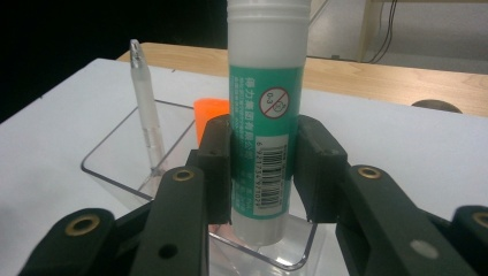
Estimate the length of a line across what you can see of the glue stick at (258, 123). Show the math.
True size ~ 2.4 cm
Endpoints: (230, 123), (297, 123)
Size in the image = 297 - 230 = 67 px
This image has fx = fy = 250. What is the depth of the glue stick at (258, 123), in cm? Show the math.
Depth = focal length * true size / size in the image = 250 * 2.4 / 67 = 9.0 cm
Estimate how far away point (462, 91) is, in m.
0.286
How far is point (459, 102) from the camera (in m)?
0.276
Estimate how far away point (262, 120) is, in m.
0.086
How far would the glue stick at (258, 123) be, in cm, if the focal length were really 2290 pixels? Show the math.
Depth = focal length * true size / size in the image = 2290 * 2.4 / 67 = 82.0 cm
